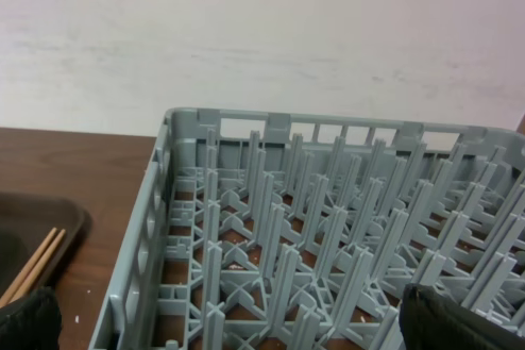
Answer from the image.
Question: Given the gripper's current pointing direction, how far ahead of the fingertips is the tray near column 20, row 216?
Answer: about 27 centimeters

Question: How should I move, left or right, to get my gripper in line with the tray near column 20, row 216?
Answer: left

